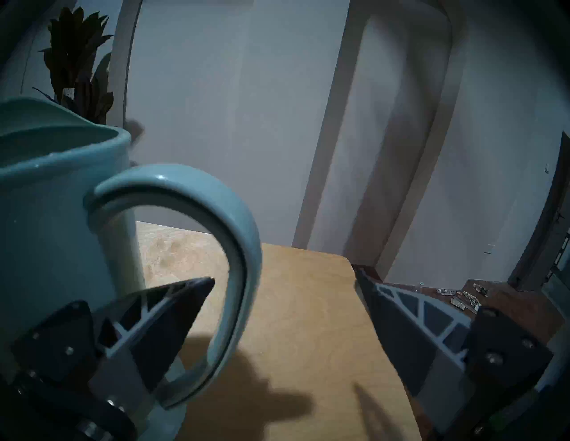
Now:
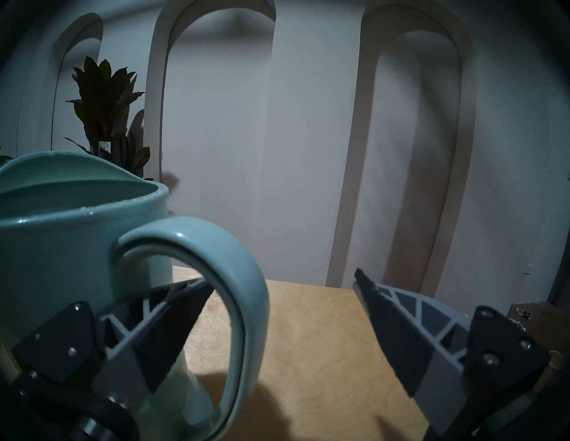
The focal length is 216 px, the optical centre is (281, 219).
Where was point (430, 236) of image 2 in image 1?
[395, 207]
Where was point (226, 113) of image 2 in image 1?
[198, 58]
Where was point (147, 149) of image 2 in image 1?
[110, 94]
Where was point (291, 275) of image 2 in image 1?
[258, 235]
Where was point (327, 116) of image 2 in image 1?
[307, 72]
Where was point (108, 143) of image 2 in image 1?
[72, 90]
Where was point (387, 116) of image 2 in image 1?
[369, 81]
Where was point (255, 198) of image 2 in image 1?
[225, 154]
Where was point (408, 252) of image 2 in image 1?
[373, 220]
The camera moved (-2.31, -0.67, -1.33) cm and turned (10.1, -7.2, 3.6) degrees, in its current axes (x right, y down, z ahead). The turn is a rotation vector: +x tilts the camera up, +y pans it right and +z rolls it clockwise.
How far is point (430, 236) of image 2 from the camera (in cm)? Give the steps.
In image 1: (395, 207)
Lens distortion: too large to triangulate
Depth by eye ≈ 148.5 cm
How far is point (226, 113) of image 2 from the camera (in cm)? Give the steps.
In image 1: (198, 58)
Lens distortion: too large to triangulate
Depth by eye ≈ 140.5 cm
